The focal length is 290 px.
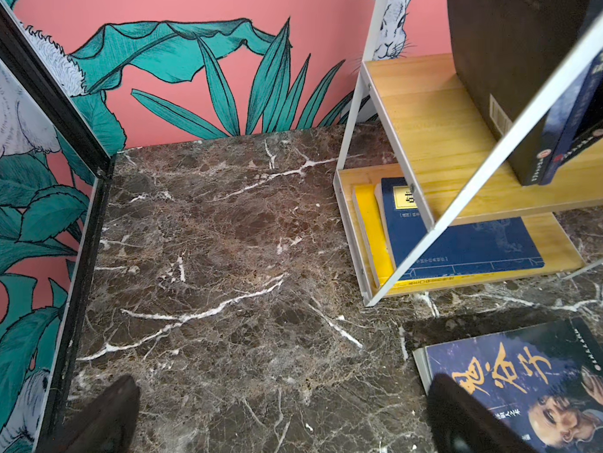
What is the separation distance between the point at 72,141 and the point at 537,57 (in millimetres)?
612

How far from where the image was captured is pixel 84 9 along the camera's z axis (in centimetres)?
36.3

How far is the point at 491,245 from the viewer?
39.6 cm

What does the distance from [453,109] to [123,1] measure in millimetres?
423

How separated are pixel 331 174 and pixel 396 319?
0.247 metres

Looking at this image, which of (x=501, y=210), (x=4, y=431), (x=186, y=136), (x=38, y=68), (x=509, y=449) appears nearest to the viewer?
(x=509, y=449)

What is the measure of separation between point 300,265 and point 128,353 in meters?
0.252

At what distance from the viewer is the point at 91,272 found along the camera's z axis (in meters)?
0.415

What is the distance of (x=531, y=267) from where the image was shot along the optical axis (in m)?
0.389

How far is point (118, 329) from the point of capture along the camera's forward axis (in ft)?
1.242

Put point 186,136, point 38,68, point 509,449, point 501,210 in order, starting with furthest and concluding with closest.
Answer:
1. point 186,136
2. point 38,68
3. point 501,210
4. point 509,449

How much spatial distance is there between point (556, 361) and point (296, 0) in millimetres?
540

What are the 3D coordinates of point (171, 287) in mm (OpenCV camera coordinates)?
(-188, 82, 411)

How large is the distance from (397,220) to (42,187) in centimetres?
51.2

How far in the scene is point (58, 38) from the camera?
0.381 meters

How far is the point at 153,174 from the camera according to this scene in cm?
50.9

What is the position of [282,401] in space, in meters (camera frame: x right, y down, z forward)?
(-0.024, 0.194, 0.351)

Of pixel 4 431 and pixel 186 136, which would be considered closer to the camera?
pixel 4 431

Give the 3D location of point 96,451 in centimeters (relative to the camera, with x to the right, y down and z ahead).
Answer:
(-5.3, 5.4, 7.3)

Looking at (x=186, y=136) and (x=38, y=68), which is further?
(x=186, y=136)

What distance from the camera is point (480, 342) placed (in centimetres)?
35.6

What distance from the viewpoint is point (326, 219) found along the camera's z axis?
1.570 feet
